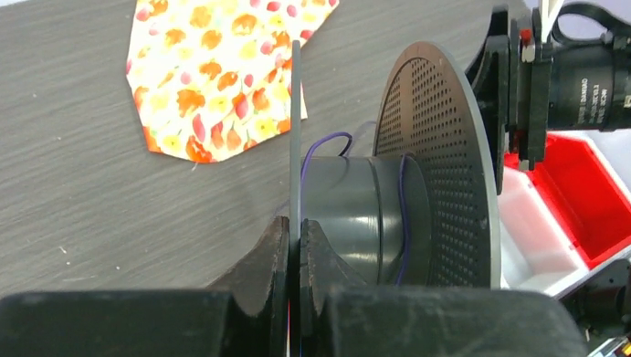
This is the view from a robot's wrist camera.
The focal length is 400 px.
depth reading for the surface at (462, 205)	0.143 metres
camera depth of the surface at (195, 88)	0.518 metres
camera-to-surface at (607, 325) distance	0.511 metres
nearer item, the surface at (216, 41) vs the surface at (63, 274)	the surface at (63, 274)
